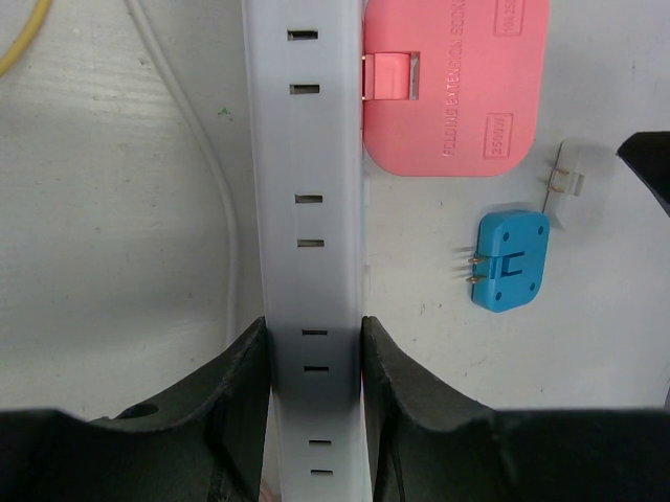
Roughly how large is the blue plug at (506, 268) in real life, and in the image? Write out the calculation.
Real size ≈ 6.6 cm
Edge pixels: (499, 311), (516, 211)
Apparent size = √((516 - 499)² + (311 - 211)²) = 101 px
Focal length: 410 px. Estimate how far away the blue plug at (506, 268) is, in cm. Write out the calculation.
Depth = focal length · real size / apparent size = 410 · 6.6 / 101 = 26.8 cm
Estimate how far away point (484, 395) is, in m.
0.310
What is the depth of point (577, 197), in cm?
28.3
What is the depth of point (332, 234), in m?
0.115
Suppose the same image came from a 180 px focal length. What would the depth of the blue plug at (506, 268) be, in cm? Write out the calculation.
Depth = focal length · real size / apparent size = 180 · 6.6 / 101 = 11.8 cm
